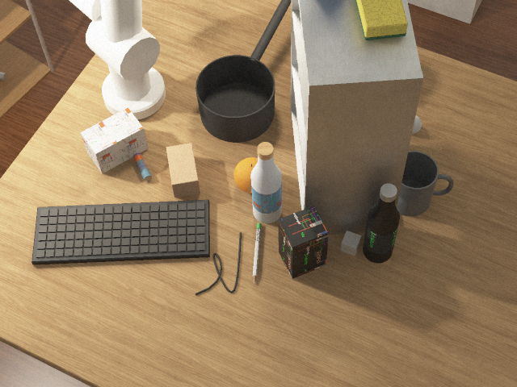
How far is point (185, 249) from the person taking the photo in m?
1.818

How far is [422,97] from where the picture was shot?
2.021m

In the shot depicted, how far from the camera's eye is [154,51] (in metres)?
1.886

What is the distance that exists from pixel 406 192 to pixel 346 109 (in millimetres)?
369

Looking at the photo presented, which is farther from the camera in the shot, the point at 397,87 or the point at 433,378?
the point at 433,378

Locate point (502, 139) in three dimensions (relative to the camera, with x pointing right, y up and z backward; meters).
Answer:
(0.528, 0.116, -1.956)

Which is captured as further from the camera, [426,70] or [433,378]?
[426,70]

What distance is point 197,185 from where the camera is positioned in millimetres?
1875

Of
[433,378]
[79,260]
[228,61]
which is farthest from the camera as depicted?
[228,61]

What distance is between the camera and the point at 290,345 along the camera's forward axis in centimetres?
172.4

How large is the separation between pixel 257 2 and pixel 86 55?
112.1 centimetres

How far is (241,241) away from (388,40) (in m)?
0.568

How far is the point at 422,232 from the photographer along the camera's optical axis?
1.843 metres

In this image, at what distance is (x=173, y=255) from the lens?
5.955ft

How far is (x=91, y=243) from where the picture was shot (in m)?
1.830

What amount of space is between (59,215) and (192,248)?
0.290 metres

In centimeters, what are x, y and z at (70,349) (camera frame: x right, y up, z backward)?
(-35.9, -29.9, -173.1)
